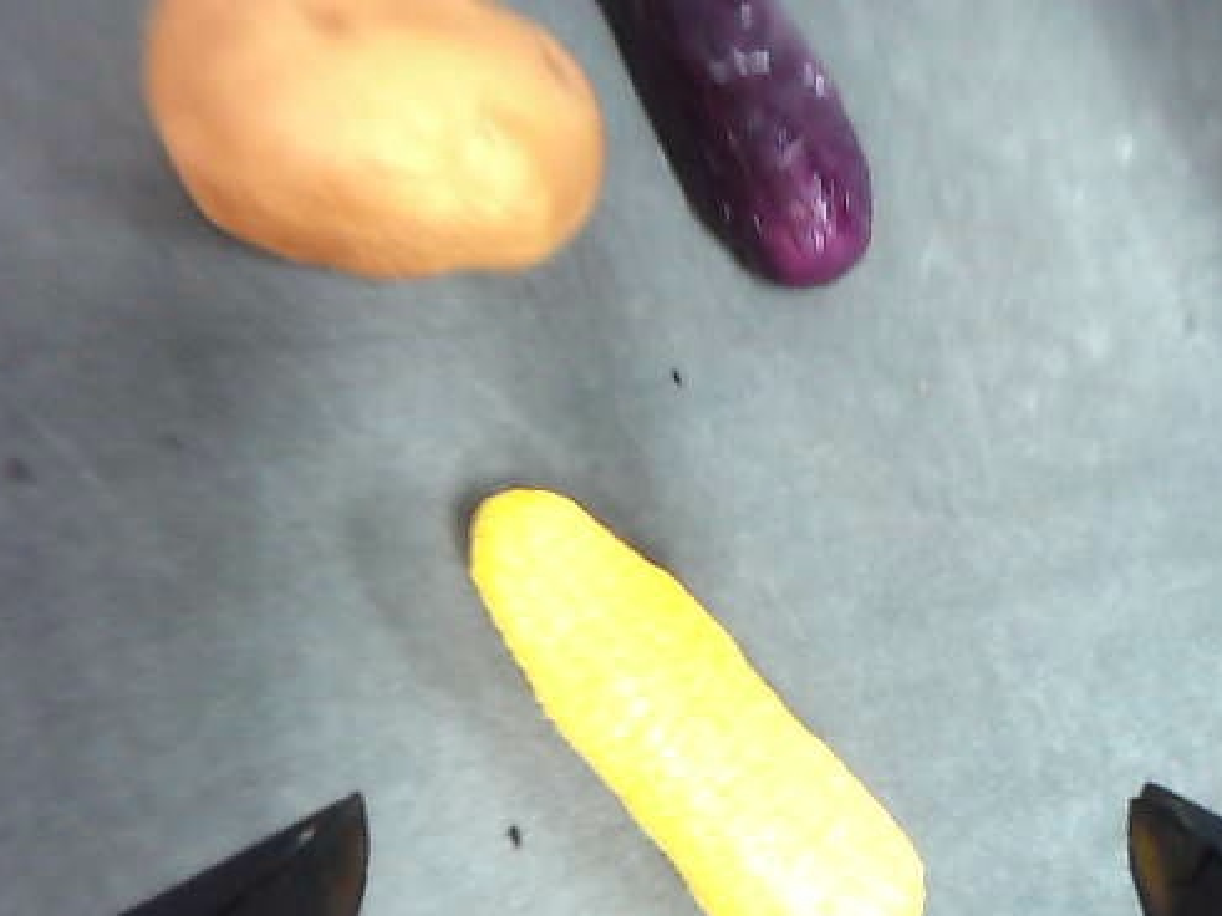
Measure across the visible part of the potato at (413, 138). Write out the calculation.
Actual span ≈ 8.7 cm
Edges: (163, 138), (603, 138)
Span in pixels = 603 − 163 = 440 px
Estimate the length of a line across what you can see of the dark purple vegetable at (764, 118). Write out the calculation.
Actual span ≈ 4.7 cm
Edges: (670, 162), (832, 87)
Span in pixels = √((832 − 670)² + (162 − 87)²) = 179 px
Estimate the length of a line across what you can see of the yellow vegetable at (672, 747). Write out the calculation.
Actual span ≈ 3.8 cm
Edges: (619, 795), (754, 674)
Span in pixels = √((754 − 619)² + (795 − 674)²) = 181 px
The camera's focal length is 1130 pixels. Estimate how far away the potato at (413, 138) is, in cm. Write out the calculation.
Distance = focal length × actual span / span in pixels = 1130 × 8.7 / 440 = 22.3 cm
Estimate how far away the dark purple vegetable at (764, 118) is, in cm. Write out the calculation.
Distance = focal length × actual span / span in pixels = 1130 × 4.7 / 179 = 29.7 cm
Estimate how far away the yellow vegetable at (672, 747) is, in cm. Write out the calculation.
Distance = focal length × actual span / span in pixels = 1130 × 3.8 / 181 = 23.7 cm
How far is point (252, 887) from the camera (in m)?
0.10
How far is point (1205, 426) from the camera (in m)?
0.37
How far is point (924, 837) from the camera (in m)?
0.29
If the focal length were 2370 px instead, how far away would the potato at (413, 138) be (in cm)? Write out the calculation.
Distance = focal length × actual span / span in pixels = 2370 × 8.7 / 440 = 46.9 cm
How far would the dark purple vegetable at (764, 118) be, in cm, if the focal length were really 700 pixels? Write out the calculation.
Distance = focal length × actual span / span in pixels = 700 × 4.7 / 179 = 18.4 cm
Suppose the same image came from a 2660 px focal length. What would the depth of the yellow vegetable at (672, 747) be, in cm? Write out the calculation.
Distance = focal length × actual span / span in pixels = 2660 × 3.8 / 181 = 55.8 cm
